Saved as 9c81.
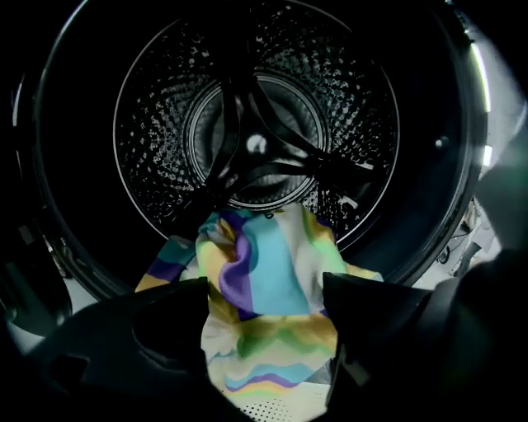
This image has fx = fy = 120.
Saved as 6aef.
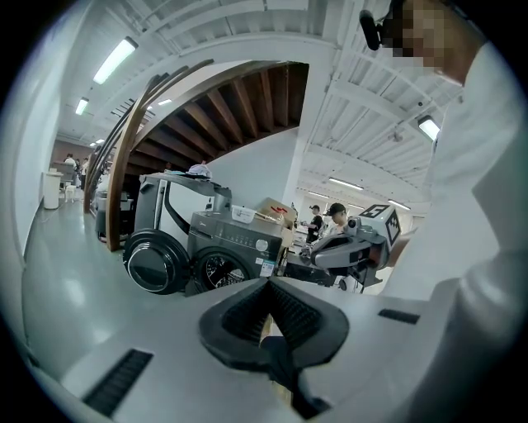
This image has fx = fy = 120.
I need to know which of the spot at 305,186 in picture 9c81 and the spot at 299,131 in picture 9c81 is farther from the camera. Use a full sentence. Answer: Of the spot at 305,186 in picture 9c81 and the spot at 299,131 in picture 9c81, the one with the larger depth is the spot at 305,186 in picture 9c81.
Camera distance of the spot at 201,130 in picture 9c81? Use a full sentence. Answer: The camera is separated from the spot at 201,130 in picture 9c81 by 363 mm.
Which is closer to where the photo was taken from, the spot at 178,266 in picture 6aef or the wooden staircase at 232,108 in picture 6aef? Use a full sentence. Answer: Between the wooden staircase at 232,108 in picture 6aef and the spot at 178,266 in picture 6aef, the nearer to the camera turns out to be the spot at 178,266 in picture 6aef.
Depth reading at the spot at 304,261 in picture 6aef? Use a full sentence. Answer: The distance from the camera to the spot at 304,261 in picture 6aef is 1181 mm.
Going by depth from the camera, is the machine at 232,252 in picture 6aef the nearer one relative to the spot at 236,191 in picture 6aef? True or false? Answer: true
